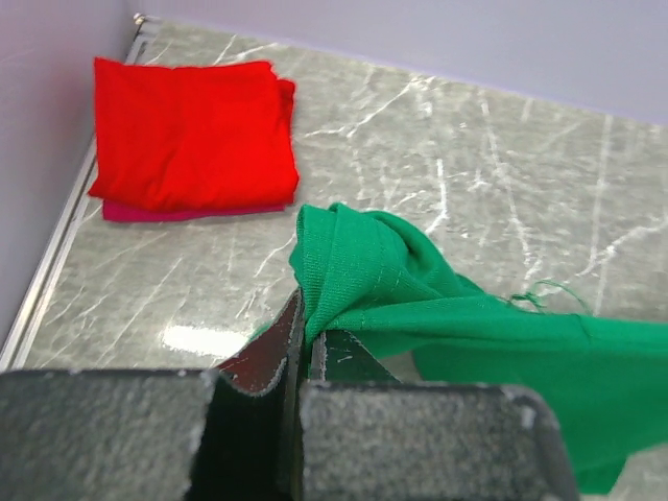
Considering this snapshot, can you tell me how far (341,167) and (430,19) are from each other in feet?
0.86

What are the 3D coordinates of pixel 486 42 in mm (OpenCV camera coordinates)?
(238, -325, 624)

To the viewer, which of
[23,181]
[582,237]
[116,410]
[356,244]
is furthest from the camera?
[582,237]

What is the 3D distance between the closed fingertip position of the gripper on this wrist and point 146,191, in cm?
38.6

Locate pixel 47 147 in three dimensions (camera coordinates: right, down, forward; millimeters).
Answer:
(-347, -128, 492)

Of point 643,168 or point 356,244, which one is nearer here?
point 356,244

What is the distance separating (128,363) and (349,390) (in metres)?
0.49

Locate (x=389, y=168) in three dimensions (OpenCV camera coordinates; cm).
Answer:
(8.4, -12.4, 60.0)

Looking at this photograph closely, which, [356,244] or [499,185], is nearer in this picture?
[356,244]

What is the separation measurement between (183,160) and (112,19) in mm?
297

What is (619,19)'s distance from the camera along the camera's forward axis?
56.7 cm

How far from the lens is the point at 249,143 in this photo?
0.51 metres

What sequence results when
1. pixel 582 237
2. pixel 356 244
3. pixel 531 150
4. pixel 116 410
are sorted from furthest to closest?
pixel 531 150, pixel 582 237, pixel 356 244, pixel 116 410

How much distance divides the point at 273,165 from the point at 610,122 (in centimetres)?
60.4

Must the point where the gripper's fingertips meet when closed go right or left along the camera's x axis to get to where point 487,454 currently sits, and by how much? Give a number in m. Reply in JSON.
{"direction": "right", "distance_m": 0.017}

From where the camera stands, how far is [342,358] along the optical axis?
8.6 centimetres

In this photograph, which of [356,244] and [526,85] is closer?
[356,244]

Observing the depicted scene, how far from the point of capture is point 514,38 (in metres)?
0.61

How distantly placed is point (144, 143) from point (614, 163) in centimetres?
71.6

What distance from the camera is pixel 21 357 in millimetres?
441

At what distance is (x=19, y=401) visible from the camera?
0.104 ft

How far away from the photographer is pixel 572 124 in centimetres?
69.1

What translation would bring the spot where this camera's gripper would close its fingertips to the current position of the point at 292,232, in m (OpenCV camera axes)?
(-0.046, -0.045, 0.390)

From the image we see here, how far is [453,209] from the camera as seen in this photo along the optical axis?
590 mm

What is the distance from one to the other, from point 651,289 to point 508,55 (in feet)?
1.36

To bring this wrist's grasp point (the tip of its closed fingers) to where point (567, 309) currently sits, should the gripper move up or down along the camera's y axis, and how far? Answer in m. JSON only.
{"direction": "down", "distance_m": 0.060}

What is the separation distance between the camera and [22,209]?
1.524 feet
